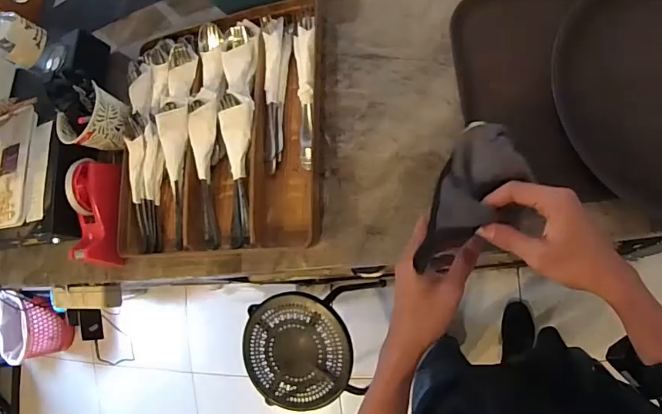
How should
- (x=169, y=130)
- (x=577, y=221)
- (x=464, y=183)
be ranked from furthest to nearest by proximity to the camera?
(x=169, y=130), (x=464, y=183), (x=577, y=221)

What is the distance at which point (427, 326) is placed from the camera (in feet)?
1.34

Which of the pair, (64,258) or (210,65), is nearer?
(210,65)

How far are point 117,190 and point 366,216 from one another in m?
0.40

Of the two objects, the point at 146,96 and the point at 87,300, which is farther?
the point at 87,300

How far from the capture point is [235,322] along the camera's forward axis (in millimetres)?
1743

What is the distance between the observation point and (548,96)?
509mm

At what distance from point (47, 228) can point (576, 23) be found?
33.20 inches

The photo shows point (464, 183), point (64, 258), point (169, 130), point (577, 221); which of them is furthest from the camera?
point (64, 258)

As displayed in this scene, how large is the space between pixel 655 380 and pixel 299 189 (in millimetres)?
473

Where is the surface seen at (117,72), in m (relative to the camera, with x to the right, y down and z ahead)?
(-0.431, -0.260, 0.844)

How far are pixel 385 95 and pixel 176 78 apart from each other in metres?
0.32

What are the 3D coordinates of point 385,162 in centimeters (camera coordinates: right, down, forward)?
(6.8, -5.5, 59.0)

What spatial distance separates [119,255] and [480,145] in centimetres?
56.0

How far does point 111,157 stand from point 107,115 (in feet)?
0.37

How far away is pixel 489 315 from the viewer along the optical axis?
1390mm

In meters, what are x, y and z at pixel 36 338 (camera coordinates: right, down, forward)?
(-1.445, 0.592, 1.889)

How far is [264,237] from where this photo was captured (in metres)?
0.63

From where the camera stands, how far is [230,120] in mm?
632

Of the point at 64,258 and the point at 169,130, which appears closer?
the point at 169,130

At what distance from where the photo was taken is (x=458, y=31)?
56.7 centimetres

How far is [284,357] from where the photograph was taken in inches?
45.25

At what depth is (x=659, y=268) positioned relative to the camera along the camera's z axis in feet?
4.11
